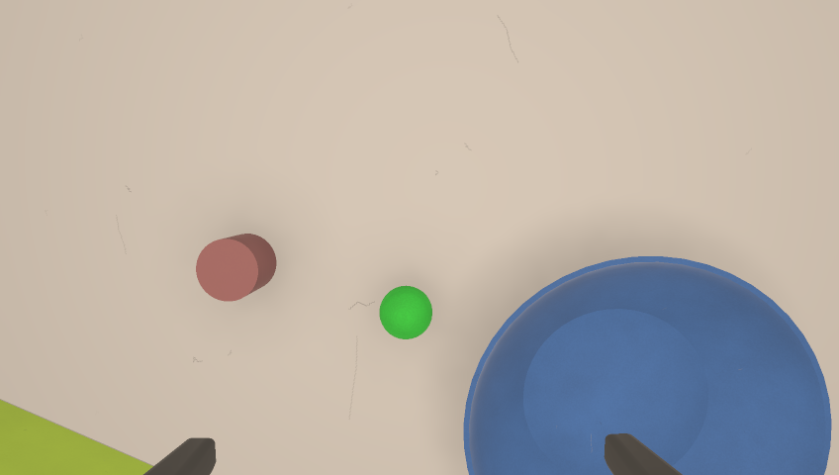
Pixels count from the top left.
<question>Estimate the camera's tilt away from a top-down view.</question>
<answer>6 deg</answer>
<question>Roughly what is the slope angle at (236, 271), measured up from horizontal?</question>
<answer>0 deg</answer>
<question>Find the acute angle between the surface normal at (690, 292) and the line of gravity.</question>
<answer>51 deg</answer>
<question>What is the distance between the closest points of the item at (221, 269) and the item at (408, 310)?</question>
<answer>0.058 metres</answer>
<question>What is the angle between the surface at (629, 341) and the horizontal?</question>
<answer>0 deg</answer>
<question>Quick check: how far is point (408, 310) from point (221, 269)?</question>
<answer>0.089 metres</answer>
